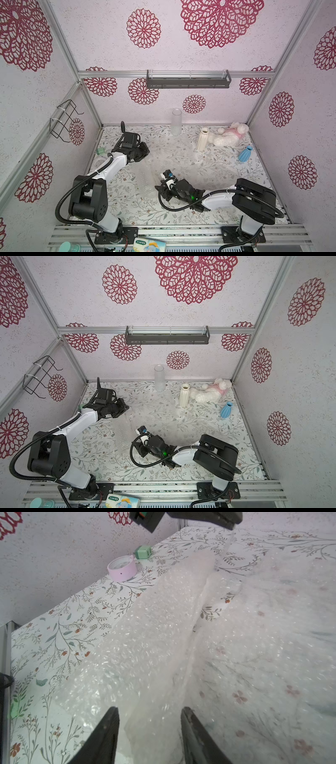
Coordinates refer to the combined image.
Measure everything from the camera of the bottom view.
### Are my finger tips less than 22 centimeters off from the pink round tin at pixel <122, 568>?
No

